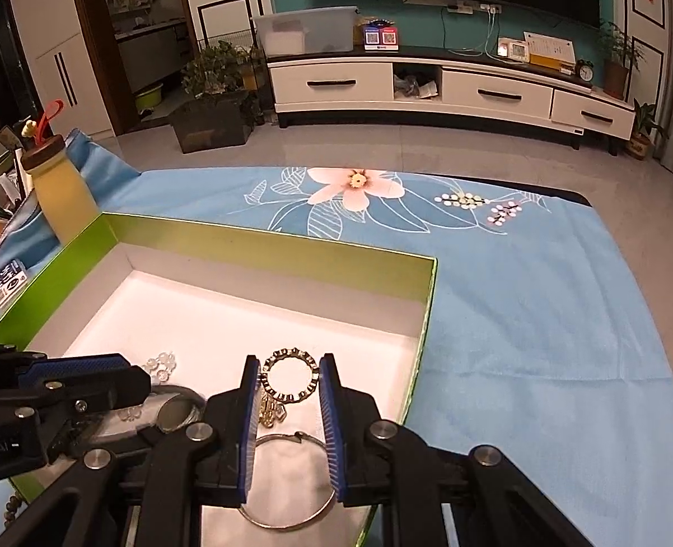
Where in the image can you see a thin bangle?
[287,479]

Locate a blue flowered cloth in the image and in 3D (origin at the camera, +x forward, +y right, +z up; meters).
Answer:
[522,305], at (0.248, 0.151, -0.025)

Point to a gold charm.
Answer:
(273, 412)

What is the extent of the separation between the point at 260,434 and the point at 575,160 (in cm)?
193.3

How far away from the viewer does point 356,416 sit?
89 millimetres

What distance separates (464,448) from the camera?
17.5 cm

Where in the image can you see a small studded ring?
(291, 376)

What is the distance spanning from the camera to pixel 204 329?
24.6 centimetres

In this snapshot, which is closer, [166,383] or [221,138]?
[166,383]

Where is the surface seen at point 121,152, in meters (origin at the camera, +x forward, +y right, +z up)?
(1.858, -1.400, 0.821)

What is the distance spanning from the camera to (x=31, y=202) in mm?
305

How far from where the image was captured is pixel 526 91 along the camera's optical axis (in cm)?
135.3

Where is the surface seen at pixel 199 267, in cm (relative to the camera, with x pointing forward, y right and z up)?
(25.6, -10.7, 0.5)

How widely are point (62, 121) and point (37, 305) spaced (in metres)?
3.045

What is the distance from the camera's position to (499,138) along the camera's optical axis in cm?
155.5

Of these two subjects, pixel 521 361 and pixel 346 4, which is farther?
pixel 346 4

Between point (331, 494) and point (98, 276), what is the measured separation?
0.865 ft

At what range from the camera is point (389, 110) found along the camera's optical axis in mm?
1567

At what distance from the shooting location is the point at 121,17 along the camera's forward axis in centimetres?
235.1

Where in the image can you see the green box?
(427, 305)

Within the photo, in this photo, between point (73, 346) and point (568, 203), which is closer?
point (73, 346)

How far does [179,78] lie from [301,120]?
223.4 centimetres
